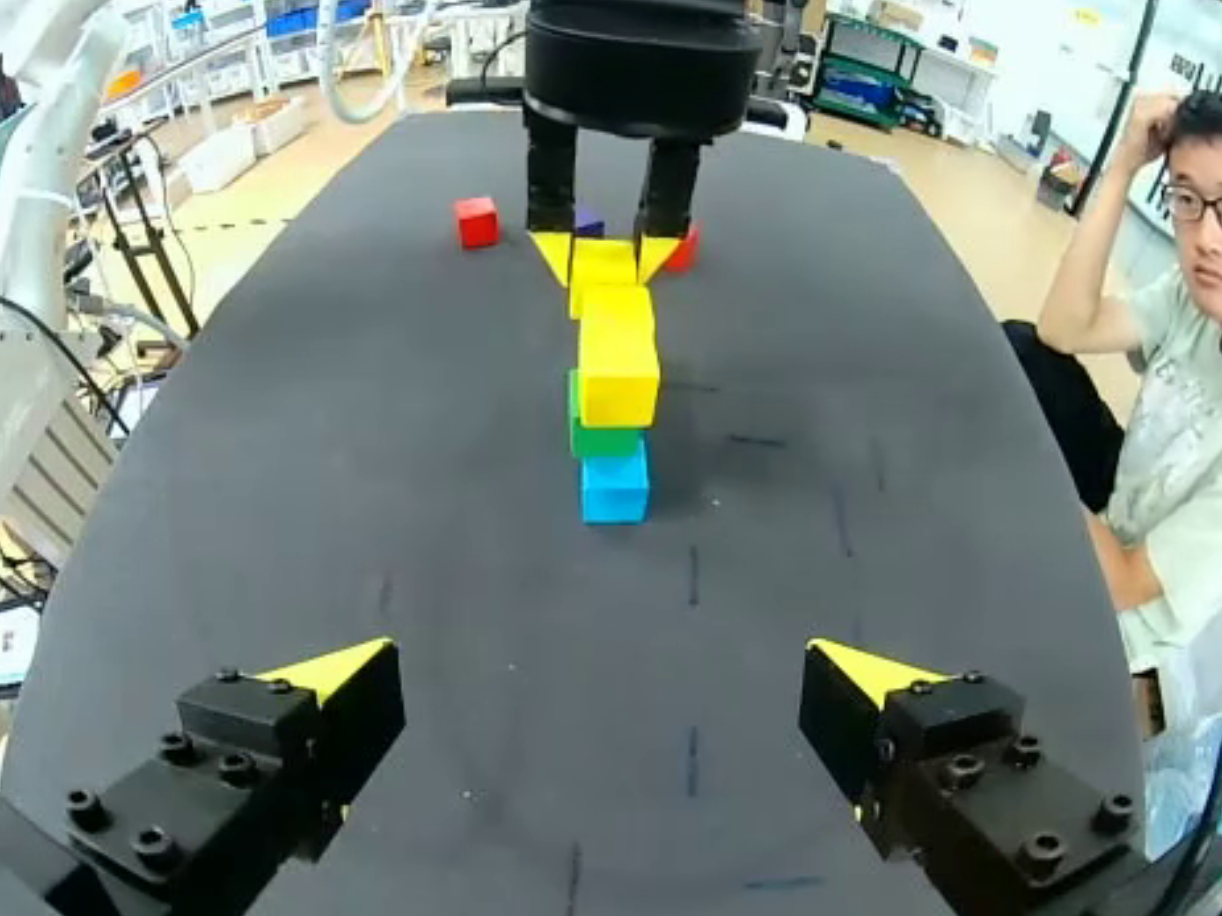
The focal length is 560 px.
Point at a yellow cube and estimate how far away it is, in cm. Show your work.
Pixel: (600, 262)
Edges: (571, 278), (637, 278)
Apparent size = 637 - 571 = 66 px
Physical size ~ 3.1 cm
Distance = focal length * physical size / apparent size = 560 * 3.1 / 66 = 26.3 cm
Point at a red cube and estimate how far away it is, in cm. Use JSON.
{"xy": [479, 215], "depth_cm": 40.1}
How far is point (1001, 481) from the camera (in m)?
0.305
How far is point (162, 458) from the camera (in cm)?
27.7
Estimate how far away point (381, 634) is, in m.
0.231
